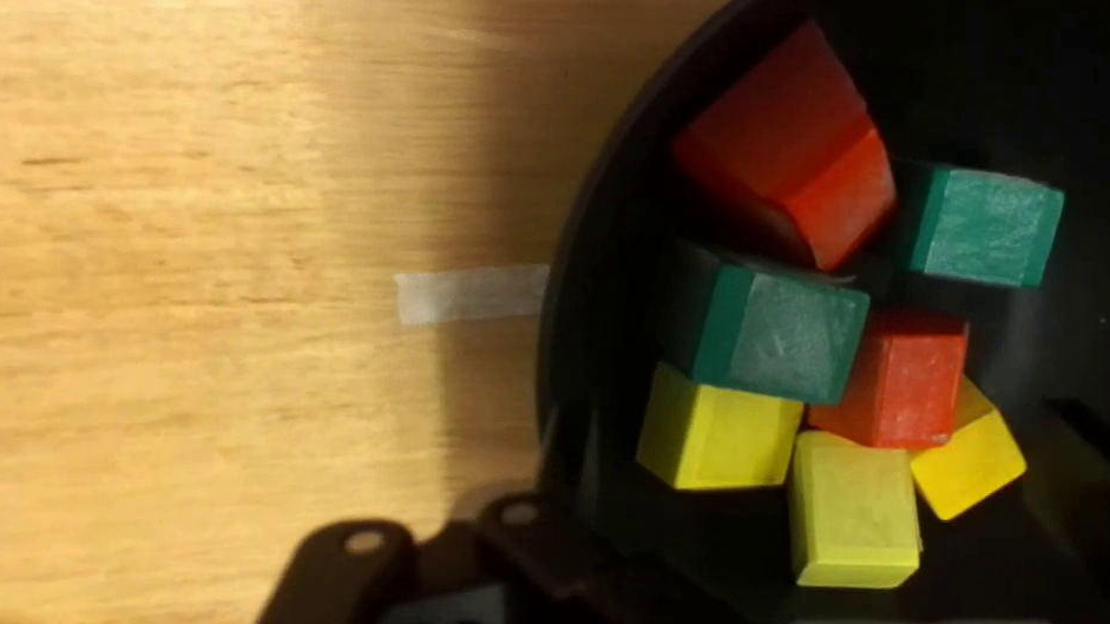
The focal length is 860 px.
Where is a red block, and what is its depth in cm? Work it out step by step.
Position in the image: (892, 413)
Edges: (877, 446), (899, 311)
Span in pixels = √((899 − 877)² + (446 − 311)²) = 137 px
Actual span ≈ 3.3 cm
Depth = focal length × actual span ÷ span in pixels = 860 × 3.3 ÷ 137 = 20.7 cm
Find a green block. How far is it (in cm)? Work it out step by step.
Position in the image: (755, 321)
Edges: (659, 305), (855, 350)
Span in pixels = √((855 − 659)² + (350 − 305)²) = 201 px
Actual span ≈ 4.5 cm
Depth = focal length × actual span ÷ span in pixels = 860 × 4.5 ÷ 201 = 19.3 cm
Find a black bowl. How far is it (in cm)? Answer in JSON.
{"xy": [1059, 61], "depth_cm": 19.7}
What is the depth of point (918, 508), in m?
0.230
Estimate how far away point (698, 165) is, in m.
0.186
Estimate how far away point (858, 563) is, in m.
0.203
